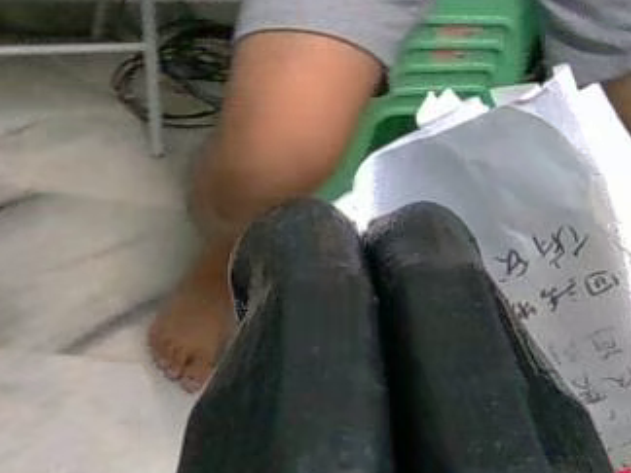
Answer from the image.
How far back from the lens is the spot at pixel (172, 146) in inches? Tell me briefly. 52.7 inches from the camera.
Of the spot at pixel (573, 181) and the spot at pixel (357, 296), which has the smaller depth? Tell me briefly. The spot at pixel (357, 296) is nearer.
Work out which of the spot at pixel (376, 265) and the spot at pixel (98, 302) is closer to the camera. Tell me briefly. The spot at pixel (376, 265).
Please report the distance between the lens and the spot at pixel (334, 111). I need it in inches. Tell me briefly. That's 27.7 inches.
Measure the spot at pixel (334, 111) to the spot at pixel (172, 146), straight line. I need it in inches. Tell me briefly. Around 27.1 inches.
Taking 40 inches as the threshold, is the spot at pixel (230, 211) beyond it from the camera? Nope.
